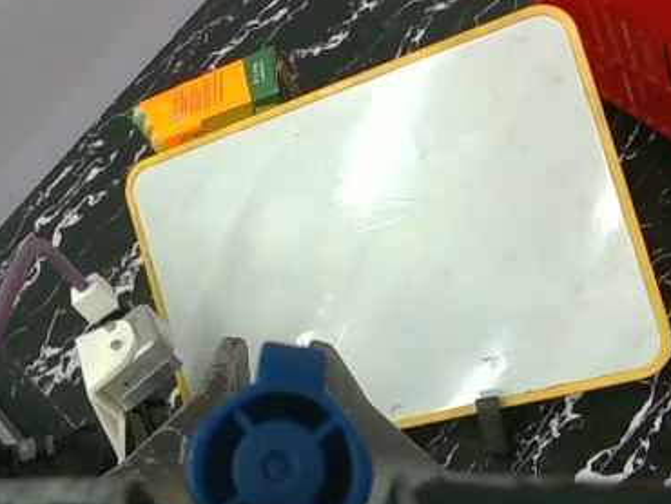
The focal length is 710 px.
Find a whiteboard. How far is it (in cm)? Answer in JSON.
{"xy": [427, 216], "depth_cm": 42.4}
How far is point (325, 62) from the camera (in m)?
0.700
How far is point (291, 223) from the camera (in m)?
0.454
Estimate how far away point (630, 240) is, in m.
0.381
